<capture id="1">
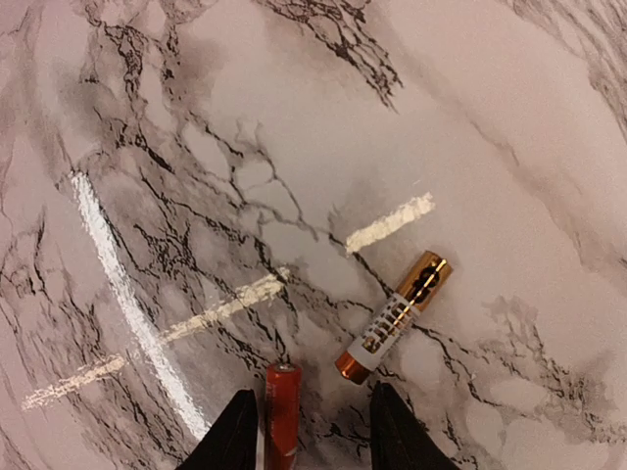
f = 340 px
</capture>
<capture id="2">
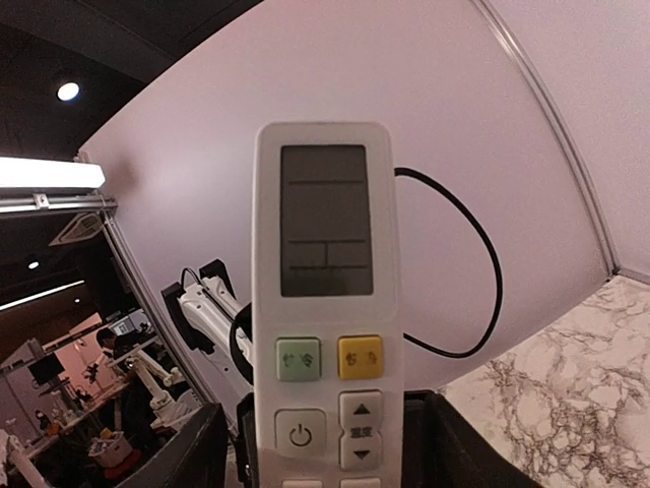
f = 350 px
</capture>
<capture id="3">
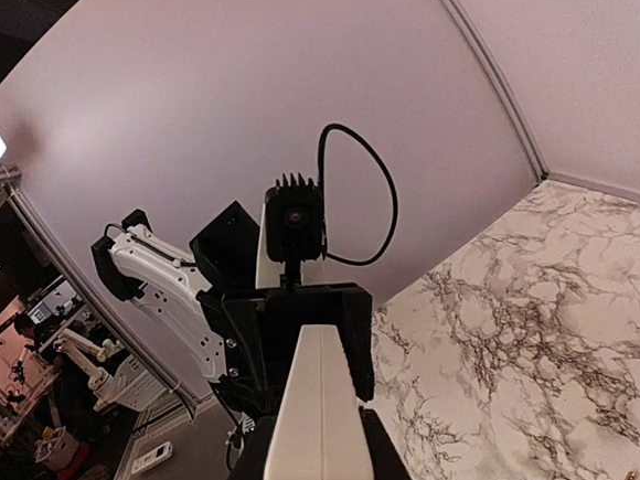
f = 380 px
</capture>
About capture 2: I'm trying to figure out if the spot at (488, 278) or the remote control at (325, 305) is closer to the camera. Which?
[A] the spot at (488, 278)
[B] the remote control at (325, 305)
B
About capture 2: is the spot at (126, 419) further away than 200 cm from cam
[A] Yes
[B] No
A
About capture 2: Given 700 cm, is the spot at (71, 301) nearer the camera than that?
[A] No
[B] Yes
B
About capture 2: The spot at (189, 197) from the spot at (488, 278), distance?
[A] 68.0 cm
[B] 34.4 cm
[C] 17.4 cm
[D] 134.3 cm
A
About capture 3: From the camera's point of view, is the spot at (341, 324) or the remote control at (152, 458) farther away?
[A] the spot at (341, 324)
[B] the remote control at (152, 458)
B
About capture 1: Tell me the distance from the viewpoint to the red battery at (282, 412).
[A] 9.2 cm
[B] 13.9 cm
A
